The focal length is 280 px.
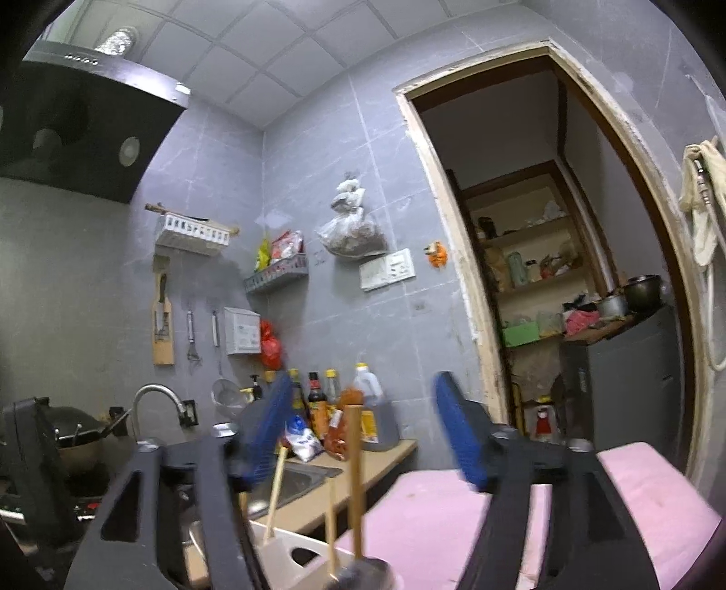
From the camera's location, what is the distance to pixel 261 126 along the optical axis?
1.304 metres

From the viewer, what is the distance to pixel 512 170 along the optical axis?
68.68 inches

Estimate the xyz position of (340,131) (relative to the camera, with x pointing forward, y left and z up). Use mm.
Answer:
(1009, 90, 674)

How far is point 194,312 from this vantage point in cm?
79.7

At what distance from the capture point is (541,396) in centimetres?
145.1

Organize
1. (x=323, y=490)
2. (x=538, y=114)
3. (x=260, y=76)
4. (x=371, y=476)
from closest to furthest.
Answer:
(x=323, y=490)
(x=371, y=476)
(x=260, y=76)
(x=538, y=114)

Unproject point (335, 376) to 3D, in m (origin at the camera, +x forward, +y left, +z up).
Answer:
(0.853, 0.087, -0.256)

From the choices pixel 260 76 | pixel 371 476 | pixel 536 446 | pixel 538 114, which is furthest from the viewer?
pixel 538 114

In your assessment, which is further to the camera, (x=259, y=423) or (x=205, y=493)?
(x=259, y=423)

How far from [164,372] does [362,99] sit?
124.7cm

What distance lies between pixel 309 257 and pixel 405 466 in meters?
0.773

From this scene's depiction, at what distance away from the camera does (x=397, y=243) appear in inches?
32.30

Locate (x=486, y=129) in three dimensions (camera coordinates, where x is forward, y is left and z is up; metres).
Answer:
(1.477, -0.810, 1.098)

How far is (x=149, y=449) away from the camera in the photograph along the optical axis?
0.200 ft

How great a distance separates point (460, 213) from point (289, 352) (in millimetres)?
757

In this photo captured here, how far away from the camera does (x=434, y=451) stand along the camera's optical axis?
67.7cm

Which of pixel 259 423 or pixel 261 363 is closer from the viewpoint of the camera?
pixel 259 423

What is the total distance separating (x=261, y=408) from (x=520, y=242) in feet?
6.982

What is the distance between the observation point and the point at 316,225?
1000 mm

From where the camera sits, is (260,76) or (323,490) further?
(260,76)

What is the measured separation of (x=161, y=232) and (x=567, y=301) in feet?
7.289

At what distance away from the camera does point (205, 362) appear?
0.783 m

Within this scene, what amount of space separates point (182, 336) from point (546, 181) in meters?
2.379
